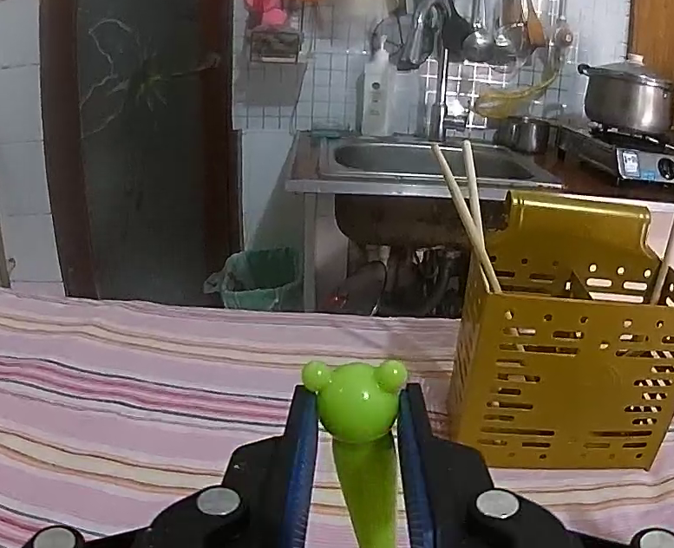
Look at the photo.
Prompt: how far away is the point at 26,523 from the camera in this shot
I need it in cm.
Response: roughly 25.4 cm

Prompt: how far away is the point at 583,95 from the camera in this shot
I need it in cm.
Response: roughly 146.7 cm

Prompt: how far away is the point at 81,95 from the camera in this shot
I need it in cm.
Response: roughly 148.4 cm

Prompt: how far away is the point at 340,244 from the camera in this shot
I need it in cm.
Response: roughly 129.4 cm

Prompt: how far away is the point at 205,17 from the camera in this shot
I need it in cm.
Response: roughly 140.6 cm

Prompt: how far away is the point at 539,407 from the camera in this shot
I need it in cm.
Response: roughly 31.1 cm

